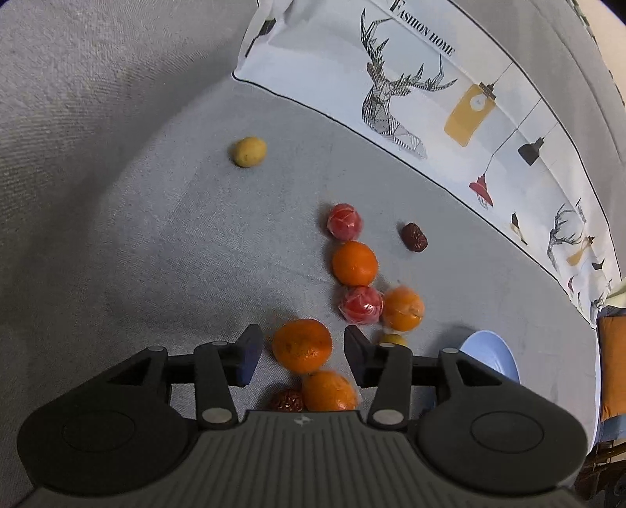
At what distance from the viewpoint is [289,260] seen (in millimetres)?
225

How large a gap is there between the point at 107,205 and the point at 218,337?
119 millimetres

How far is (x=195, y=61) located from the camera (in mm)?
143

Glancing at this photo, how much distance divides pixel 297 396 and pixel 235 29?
0.275 meters

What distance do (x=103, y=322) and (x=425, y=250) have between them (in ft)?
1.033

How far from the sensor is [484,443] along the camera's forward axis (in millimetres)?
44

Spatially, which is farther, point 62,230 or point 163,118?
point 163,118

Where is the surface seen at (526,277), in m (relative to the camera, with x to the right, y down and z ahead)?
(0.430, 0.033, 0.443)

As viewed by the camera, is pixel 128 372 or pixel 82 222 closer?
pixel 128 372

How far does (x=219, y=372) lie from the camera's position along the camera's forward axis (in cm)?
7.9

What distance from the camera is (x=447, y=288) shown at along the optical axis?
309 mm

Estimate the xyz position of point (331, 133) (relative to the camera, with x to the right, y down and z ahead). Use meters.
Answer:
(0.030, -0.146, 0.310)

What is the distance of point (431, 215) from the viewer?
345mm

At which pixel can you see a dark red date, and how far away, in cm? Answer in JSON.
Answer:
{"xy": [287, 401], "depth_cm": 16.8}

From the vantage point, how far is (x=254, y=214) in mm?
225

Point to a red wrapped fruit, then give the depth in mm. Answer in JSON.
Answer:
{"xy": [344, 222], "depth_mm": 235}

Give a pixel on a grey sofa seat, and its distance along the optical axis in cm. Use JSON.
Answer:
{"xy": [156, 254], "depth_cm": 17.8}

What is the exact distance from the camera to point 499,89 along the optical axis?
0.347m

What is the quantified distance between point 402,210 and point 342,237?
118 mm

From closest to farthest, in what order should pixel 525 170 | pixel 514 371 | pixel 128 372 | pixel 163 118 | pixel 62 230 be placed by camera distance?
pixel 128 372 → pixel 62 230 → pixel 163 118 → pixel 514 371 → pixel 525 170
